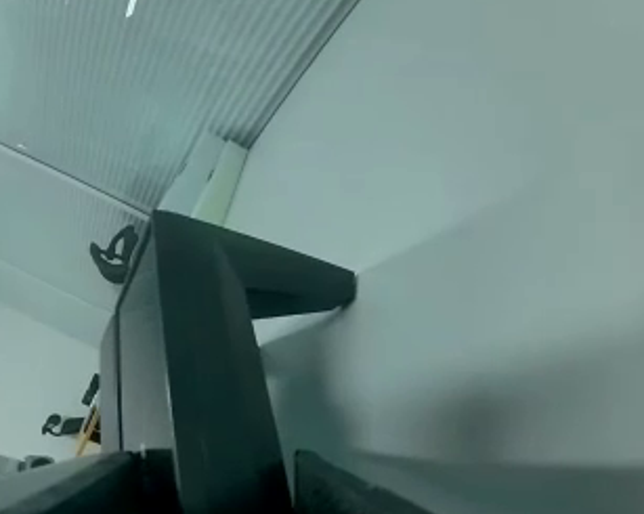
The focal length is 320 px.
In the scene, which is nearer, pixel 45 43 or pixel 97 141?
pixel 45 43

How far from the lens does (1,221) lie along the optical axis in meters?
1.034

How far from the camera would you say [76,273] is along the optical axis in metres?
1.344

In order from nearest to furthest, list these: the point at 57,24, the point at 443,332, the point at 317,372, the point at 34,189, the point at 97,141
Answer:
the point at 443,332, the point at 317,372, the point at 57,24, the point at 97,141, the point at 34,189

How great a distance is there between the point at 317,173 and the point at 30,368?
125.88 inches

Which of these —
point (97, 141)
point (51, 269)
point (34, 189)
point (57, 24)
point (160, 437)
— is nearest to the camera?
point (160, 437)

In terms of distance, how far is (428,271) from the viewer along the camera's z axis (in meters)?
0.139

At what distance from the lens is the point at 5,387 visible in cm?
170.2

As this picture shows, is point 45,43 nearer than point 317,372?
No

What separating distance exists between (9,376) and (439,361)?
3.347 m

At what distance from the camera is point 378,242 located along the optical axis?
0.582 feet

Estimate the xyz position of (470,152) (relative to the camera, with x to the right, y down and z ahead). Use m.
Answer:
(0.071, -0.049, 0.152)

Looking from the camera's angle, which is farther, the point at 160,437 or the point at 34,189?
the point at 34,189

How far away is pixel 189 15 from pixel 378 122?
1.879 feet

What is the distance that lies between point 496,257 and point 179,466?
121 millimetres

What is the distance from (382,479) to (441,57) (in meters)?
0.247

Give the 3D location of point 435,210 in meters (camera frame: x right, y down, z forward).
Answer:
(0.052, -0.021, 0.154)

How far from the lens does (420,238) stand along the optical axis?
154mm

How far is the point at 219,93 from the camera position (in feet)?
2.240

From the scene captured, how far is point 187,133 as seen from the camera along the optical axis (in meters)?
0.759

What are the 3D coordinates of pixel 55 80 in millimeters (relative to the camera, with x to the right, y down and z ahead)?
(-652, -512, 604)

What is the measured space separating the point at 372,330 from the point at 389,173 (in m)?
0.103

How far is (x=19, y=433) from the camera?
5.354 feet
